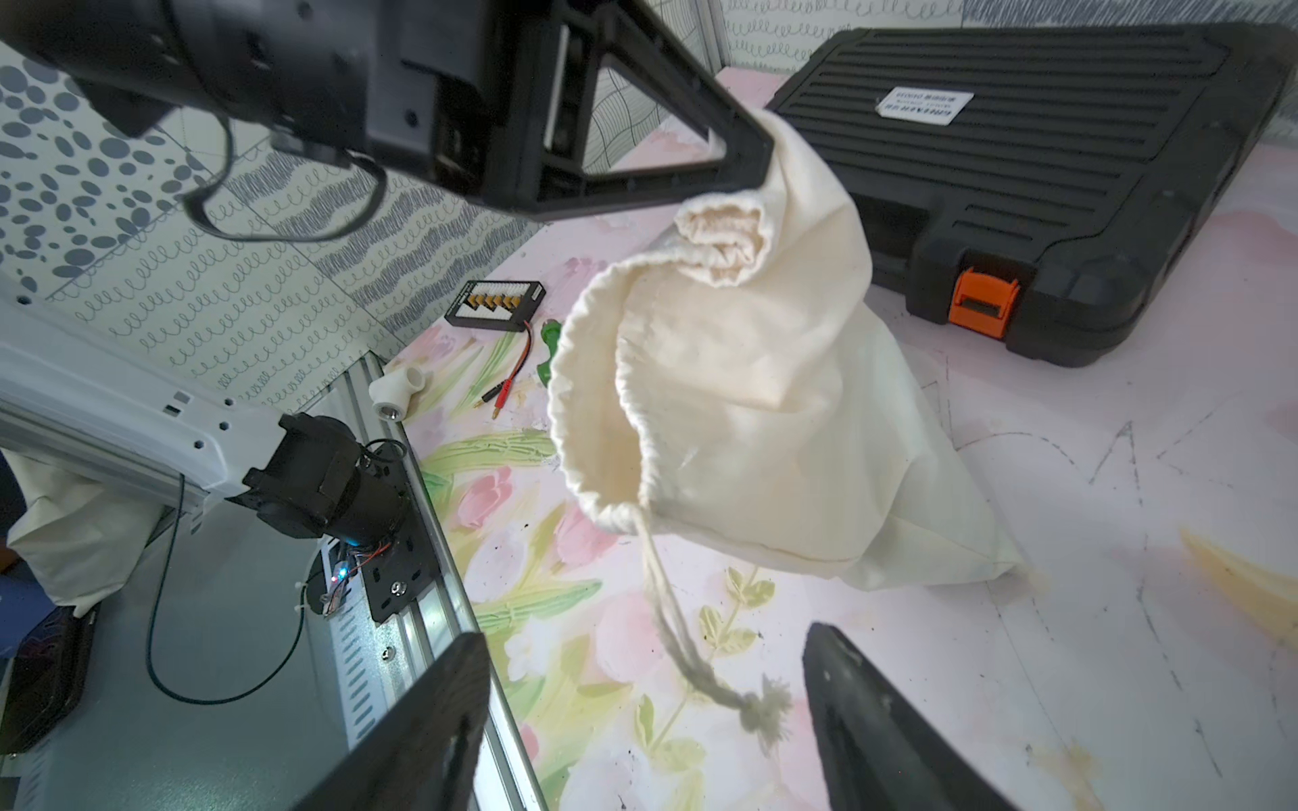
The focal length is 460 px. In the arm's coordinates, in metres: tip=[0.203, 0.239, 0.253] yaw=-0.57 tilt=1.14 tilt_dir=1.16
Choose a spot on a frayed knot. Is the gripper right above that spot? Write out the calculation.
Frayed knot: pixel (763, 706)
Where the gripper would land: (775, 728)
Error right in the image: about -0.006 m
Error up in the image: about 0.011 m
Image right, in the arm's axes = (cos(yaw), sin(yaw)) = (cos(-0.57), sin(-0.57)) = (0.842, -0.540)
Image up, in the arm's axes = (-sin(yaw), cos(yaw)) = (0.540, 0.842)
Move = error right * image right + error up * image up = -0.006 * (0.842, -0.540) + 0.011 * (0.540, 0.842) = (0.001, 0.013) m
Goal = tip + move = (0.203, 0.239) + (0.001, 0.013) = (0.204, 0.252) m
Length of the move = sqrt(0.001^2 + 0.013^2) = 0.013 m
Lined up (within 0.02 m)? 0.013 < 0.02, so yes
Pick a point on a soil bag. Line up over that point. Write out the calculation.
Soil bag: pixel (737, 393)
Where the gripper would land: (775, 728)
Error right in the image: about 0.024 m, after correcting for the viewing angle (in raw pixels, the point is left of the landing spot)
Error up in the image: about 0.074 m
Image right, in the arm's axes = (cos(yaw), sin(yaw)) = (cos(-0.57), sin(-0.57)) = (0.842, -0.540)
Image up, in the arm's axes = (-sin(yaw), cos(yaw)) = (0.540, 0.842)
Move = error right * image right + error up * image up = 0.024 * (0.842, -0.540) + 0.074 * (0.540, 0.842) = (0.060, 0.049) m
Goal = tip + move = (0.203, 0.239) + (0.060, 0.049) = (0.263, 0.288) m
Length of the move = sqrt(0.060^2 + 0.049^2) = 0.077 m
Lined up before moving (within 0.02 m)? 0.077 >= 0.02, so no
